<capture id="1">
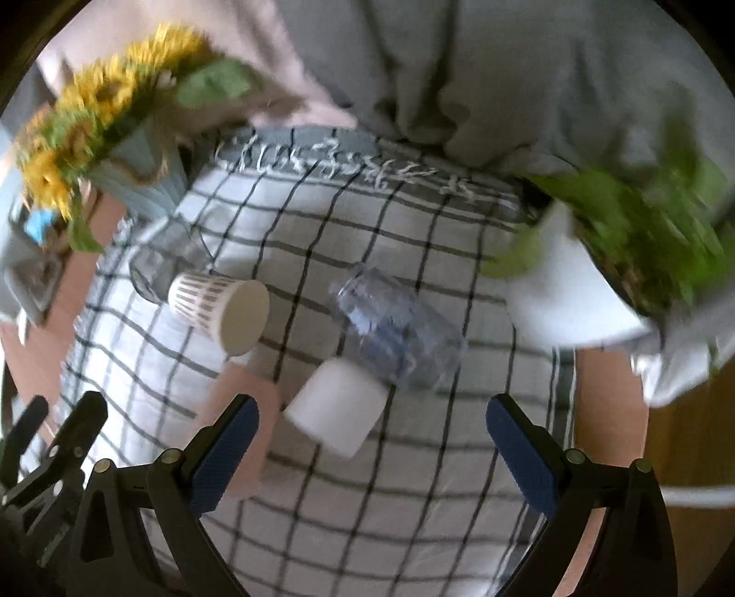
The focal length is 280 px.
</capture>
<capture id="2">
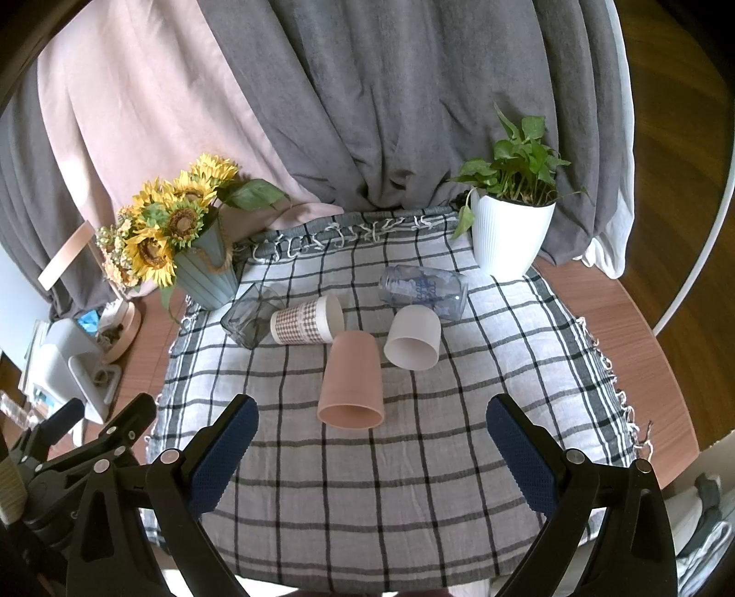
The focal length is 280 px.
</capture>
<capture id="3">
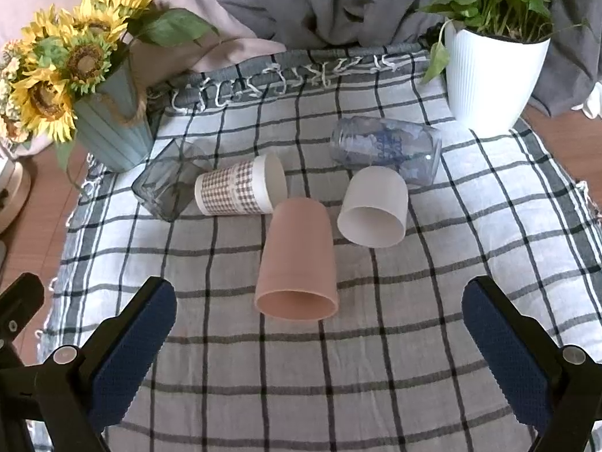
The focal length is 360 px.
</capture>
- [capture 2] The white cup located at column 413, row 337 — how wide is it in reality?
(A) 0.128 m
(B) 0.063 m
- B
